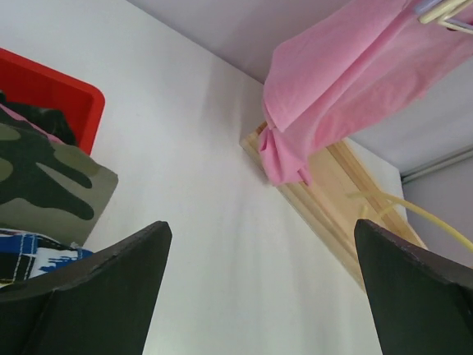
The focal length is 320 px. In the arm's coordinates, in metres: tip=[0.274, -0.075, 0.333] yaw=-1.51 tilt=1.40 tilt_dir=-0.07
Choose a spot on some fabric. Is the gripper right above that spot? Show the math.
Fabric: pixel (367, 60)
Going straight down, the gripper lands at: (98, 299)
Error right in the picture: about 0.182 m
Error up in the picture: about 0.254 m
Picture right, in the arm's axes = (cos(yaw), sin(yaw)) = (cos(-1.51), sin(-1.51)) = (0.061, -0.998)
Picture up, in the arm's axes = (-sin(yaw), cos(yaw)) = (0.998, 0.061)
Move = error right * picture right + error up * picture up = 0.182 * (0.061, -0.998) + 0.254 * (0.998, 0.061) = (0.265, -0.166) m
New position = tip + move = (0.274, -0.075) + (0.265, -0.166) = (0.539, -0.241) m
Length of the move = sqrt(0.265^2 + (-0.166)^2) = 0.313 m
Lined up (within 0.02 m)? 0.313 >= 0.02, so no
